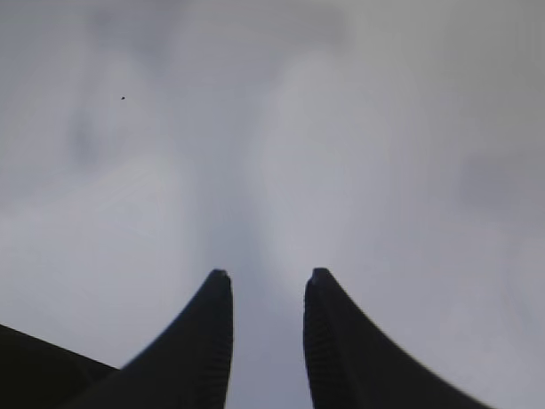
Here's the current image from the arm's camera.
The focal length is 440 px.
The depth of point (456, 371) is 34.1 cm.
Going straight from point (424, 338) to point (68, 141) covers 29.7 cm.
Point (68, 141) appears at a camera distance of 30.5 cm.
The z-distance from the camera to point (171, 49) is 29.9 cm.
